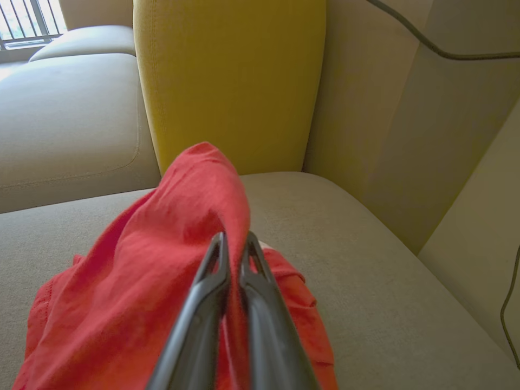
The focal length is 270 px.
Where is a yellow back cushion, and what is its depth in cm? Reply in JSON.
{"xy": [229, 81], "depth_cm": 42.0}
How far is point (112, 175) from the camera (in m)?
0.522
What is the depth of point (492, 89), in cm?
32.2
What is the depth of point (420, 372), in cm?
21.3
